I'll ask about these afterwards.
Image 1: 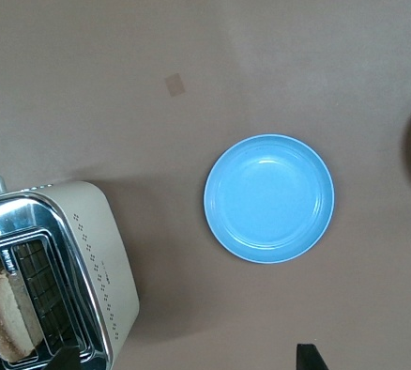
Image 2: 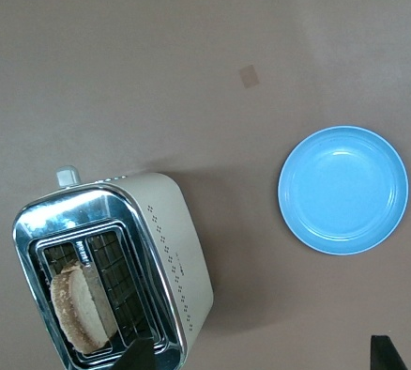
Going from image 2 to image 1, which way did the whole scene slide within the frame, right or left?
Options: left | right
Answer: left
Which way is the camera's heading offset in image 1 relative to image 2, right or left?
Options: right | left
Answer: right
